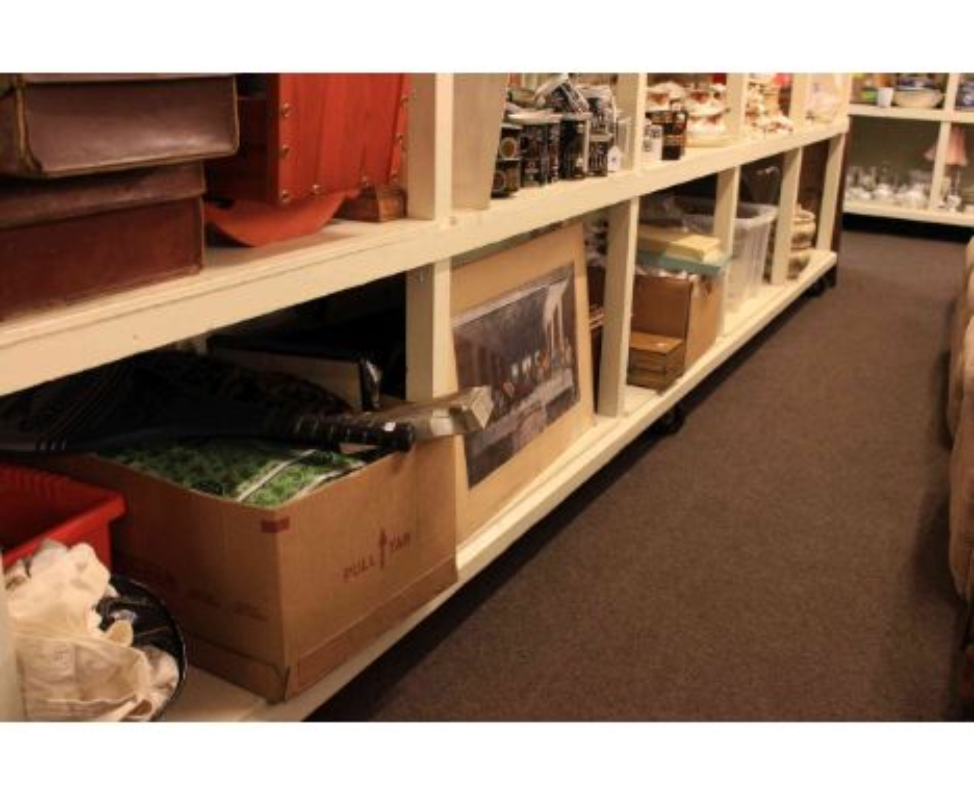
What's the depth to the framed picture near (523, 367)? Roughly is fine. -> Around 3.1 m.
The clear plastic box near (744, 242) farther than the white shelf board near (517, 515) by? Roughly is fine. -> 1.5 m behind.
Compute the norm of the vector from the spot at (658, 446) to the cardboard box near (290, 562). Roughly is fine. -> The distance is about 1.6 m.
Identify the one closer to the camera: the spot at (527, 448) or the spot at (42, 356). -> The spot at (42, 356) is nearer.
Of the spot at (658, 446) and the cardboard box near (290, 562), is the latter farther from the camera? -> No
How much distance separates the camera from the spot at (427, 173)? Roughly is fine. -> 2.6 m, roughly.
